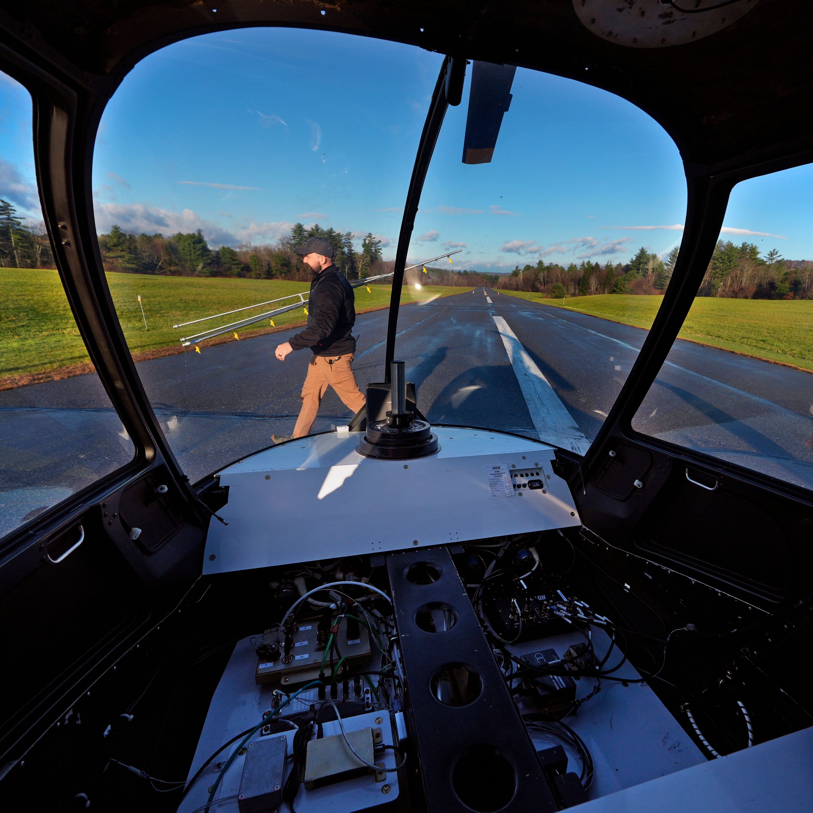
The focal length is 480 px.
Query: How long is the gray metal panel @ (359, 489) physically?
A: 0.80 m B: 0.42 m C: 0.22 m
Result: A: 0.80 m
